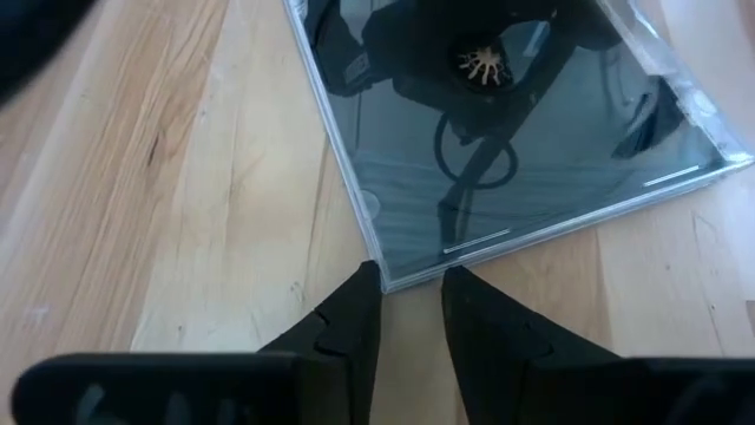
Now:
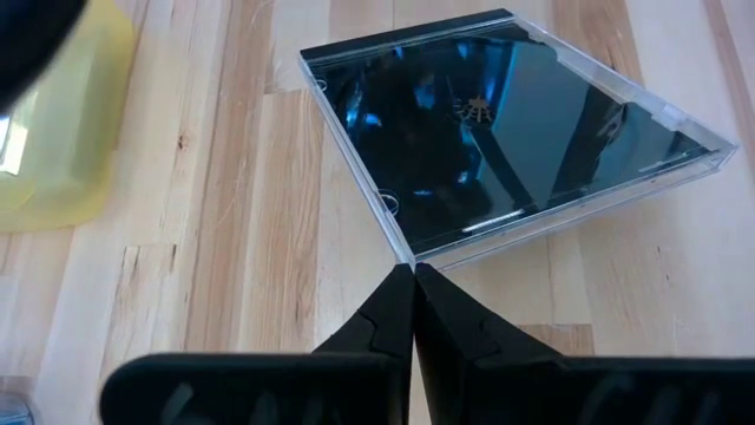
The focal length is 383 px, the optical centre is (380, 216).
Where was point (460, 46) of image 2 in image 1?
out of view
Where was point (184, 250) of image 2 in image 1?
out of view
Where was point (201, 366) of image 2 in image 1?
on the gripper
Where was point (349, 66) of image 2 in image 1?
out of view
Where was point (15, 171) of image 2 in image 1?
out of view
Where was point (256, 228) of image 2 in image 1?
out of view
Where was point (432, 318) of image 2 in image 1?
on the gripper
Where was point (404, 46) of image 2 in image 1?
out of view
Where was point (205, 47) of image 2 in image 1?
out of view
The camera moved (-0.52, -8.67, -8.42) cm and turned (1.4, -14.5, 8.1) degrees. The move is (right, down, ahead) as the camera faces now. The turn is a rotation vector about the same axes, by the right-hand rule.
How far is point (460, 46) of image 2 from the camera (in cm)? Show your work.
Match in image 1: out of view, so can't triangulate
Estimated depth ~ 20.4 cm
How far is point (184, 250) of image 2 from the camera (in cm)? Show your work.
Match in image 1: out of view, so can't triangulate
Estimated depth ~ 23.8 cm
